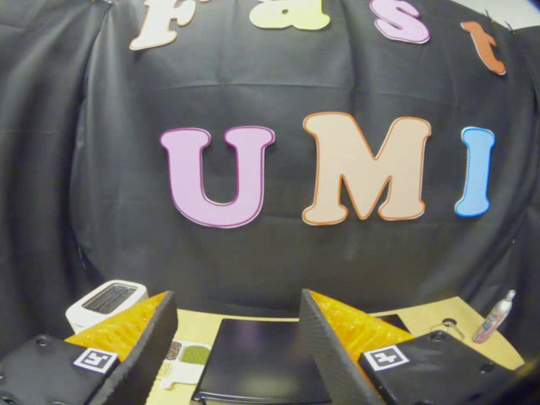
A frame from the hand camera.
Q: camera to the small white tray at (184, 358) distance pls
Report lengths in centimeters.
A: About 45.9 centimeters.
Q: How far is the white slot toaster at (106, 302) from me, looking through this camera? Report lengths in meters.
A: About 0.435 meters.
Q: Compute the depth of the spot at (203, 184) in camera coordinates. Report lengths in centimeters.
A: About 66.9 centimeters.
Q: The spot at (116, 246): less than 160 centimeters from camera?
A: Yes.
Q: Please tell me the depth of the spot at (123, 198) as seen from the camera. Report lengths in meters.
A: About 0.693 meters.
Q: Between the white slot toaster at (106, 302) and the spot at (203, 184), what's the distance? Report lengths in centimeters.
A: About 42.5 centimeters.
